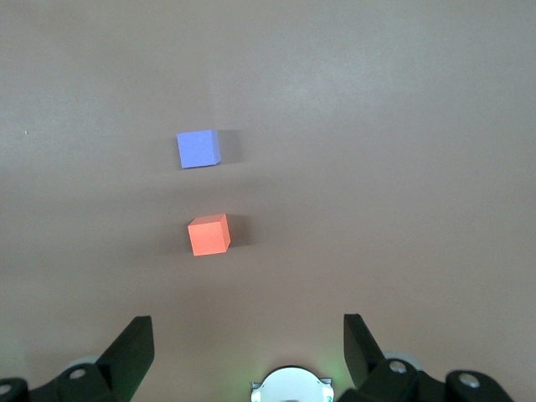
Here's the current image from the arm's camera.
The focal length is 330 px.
**Suppose the orange block located at x=209, y=230 stays put and the gripper edges right from the camera's view. Does the gap between them shrink?**
no

**From the camera's view, does the orange block located at x=209, y=230 add to the count of things on the gripper's left side?**
yes

